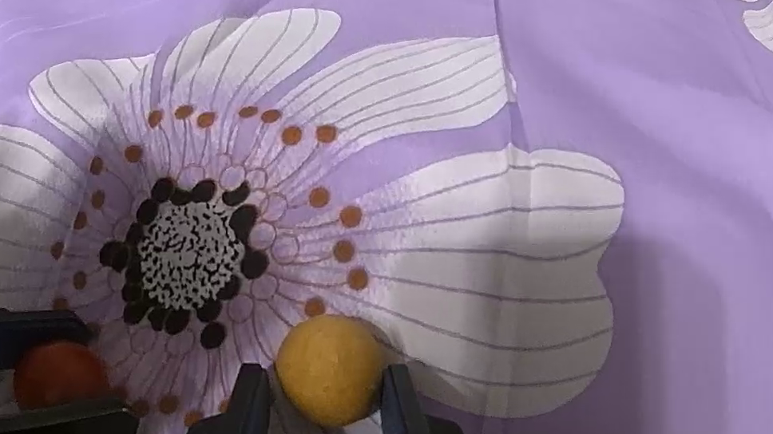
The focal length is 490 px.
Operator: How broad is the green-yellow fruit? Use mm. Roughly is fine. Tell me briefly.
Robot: Approximately 25 millimeters.
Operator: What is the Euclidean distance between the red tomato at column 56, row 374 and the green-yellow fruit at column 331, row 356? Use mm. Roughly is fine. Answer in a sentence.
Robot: That's roughly 73 millimeters.
